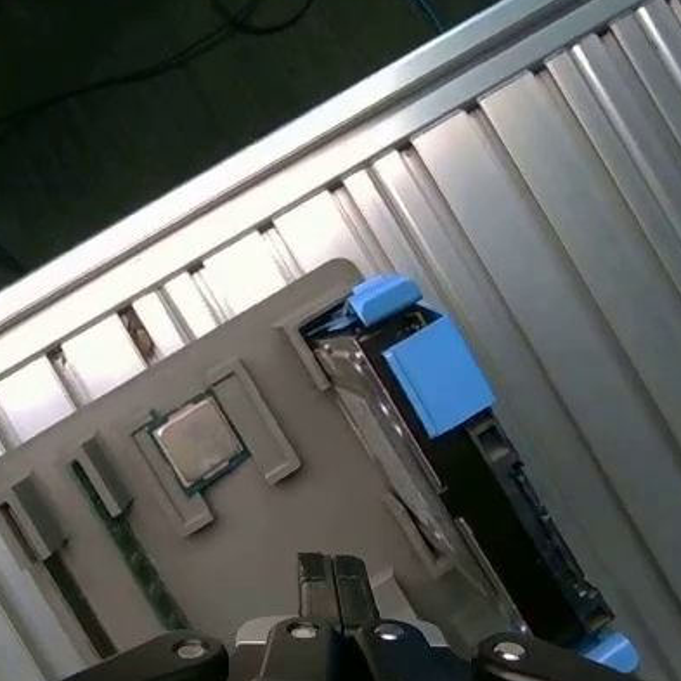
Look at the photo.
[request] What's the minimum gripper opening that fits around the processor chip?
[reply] 3.2 centimeters.
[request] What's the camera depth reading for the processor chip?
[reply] 31.5 centimeters.
